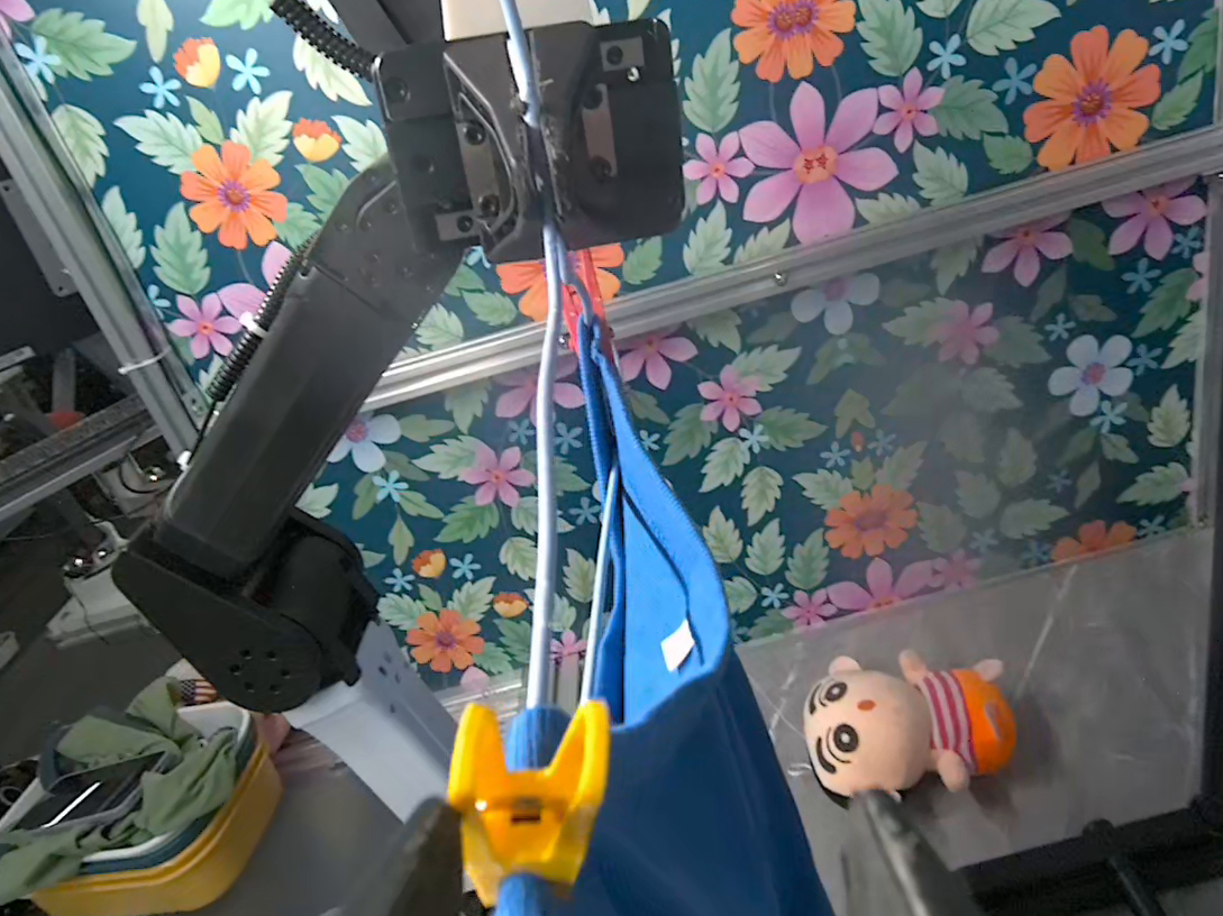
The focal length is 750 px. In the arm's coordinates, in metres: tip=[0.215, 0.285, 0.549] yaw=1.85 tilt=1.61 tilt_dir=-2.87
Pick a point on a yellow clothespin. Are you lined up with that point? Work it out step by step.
Yellow clothespin: pixel (526, 811)
Spot straight below the gripper: (638, 834)
Offset right in the picture: about -0.010 m
Offset up in the picture: about -0.003 m
Picture right, in the arm's axes = (cos(yaw), sin(yaw)) = (cos(1.85), sin(1.85)) = (-0.276, 0.961)
Picture up, in the arm's axes = (-sin(yaw), cos(yaw)) = (-0.961, -0.276)
Move = offset right * picture right + offset up * picture up = -0.010 * (-0.276, 0.961) + (-0.003) * (-0.961, -0.276) = (0.006, -0.009) m
Target = tip + move = (0.215, 0.285) + (0.006, -0.009) = (0.221, 0.276) m
Distance to move = sqrt(0.006^2 + (-0.009)^2) = 0.011 m
Lined up (within 0.02 m)? 0.011 < 0.02, so yes
